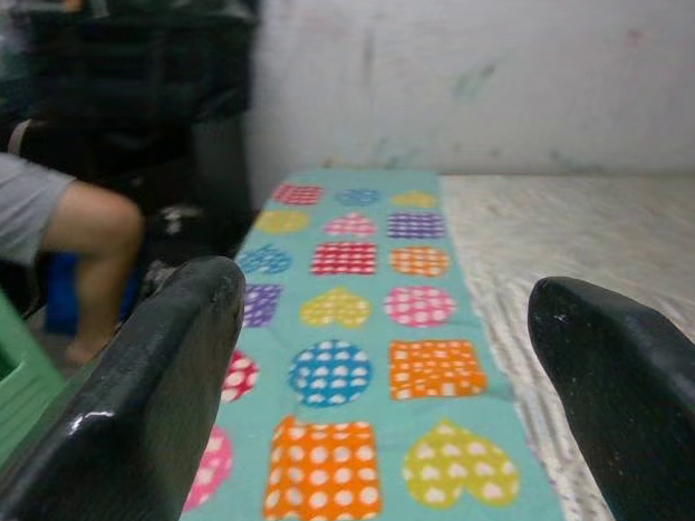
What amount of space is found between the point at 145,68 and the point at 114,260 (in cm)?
41.1

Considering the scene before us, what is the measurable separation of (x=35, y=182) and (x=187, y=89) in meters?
0.351

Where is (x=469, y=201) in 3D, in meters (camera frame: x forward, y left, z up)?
(1.193, -0.322, 0.156)

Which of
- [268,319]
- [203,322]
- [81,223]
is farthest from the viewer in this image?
[81,223]

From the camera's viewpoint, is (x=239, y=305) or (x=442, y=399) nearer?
(x=239, y=305)

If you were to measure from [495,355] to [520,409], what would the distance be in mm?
105

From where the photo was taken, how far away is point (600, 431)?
0.077 m

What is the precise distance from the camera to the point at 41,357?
3.032 feet

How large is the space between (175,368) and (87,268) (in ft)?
3.344

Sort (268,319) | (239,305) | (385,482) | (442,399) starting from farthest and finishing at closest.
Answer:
(268,319)
(442,399)
(385,482)
(239,305)

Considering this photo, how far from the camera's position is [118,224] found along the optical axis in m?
0.944

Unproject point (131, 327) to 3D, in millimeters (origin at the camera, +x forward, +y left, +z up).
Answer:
(70, 33, -10)

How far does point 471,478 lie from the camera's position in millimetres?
487

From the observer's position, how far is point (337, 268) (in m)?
0.890

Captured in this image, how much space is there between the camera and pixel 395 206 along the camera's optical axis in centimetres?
114.3

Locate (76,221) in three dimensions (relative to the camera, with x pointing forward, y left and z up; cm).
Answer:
(90.4, 53.4, 7.7)

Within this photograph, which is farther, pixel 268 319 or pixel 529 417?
pixel 268 319

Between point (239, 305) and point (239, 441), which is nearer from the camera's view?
point (239, 305)

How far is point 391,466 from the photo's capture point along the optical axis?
503 mm

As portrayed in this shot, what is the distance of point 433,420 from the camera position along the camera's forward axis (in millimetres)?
560

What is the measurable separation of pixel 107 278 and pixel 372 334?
0.609m

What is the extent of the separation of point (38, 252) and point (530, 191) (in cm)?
118.4

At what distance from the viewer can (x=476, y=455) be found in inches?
20.15
